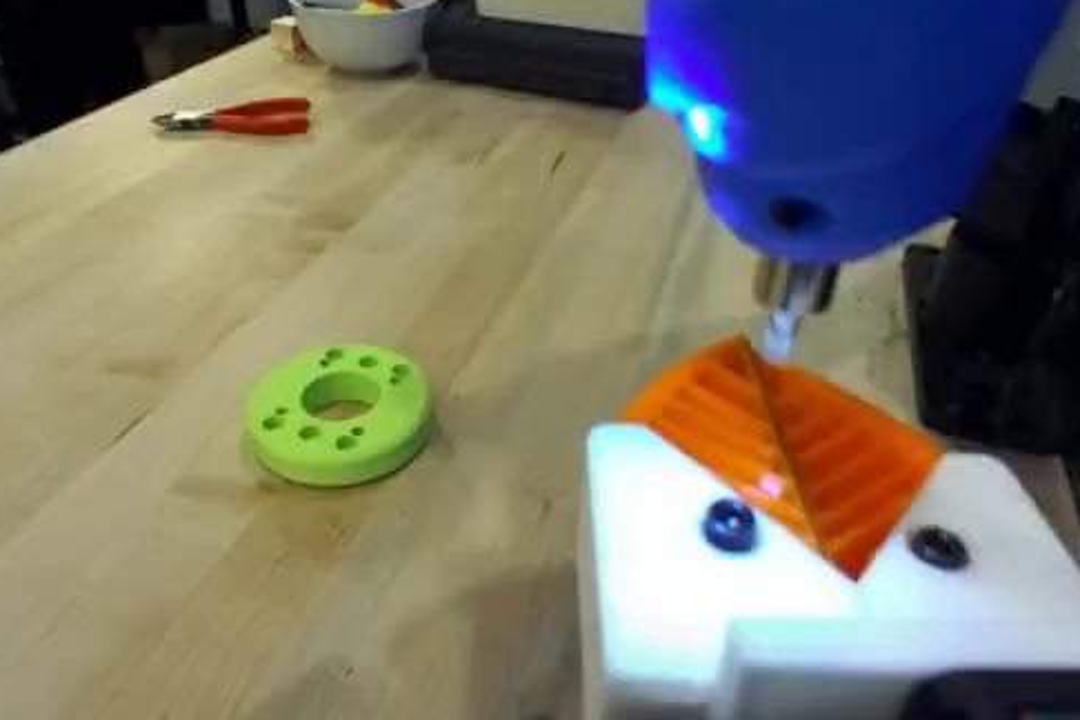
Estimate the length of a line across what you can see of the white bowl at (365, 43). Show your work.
True size: about 12.2 cm
Opposite edges: (298, 23), (423, 23)
Size in the image = 423 - 298 = 125 px
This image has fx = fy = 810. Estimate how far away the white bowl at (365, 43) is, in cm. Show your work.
Distance from the camera = focal length * true size / size in the image = 810 * 12.2 / 125 = 79.1 cm
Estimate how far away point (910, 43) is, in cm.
7.7
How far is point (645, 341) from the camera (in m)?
0.48
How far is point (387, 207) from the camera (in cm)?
60.8
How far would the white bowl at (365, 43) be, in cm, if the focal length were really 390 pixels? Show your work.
Distance from the camera = focal length * true size / size in the image = 390 * 12.2 / 125 = 38.1 cm
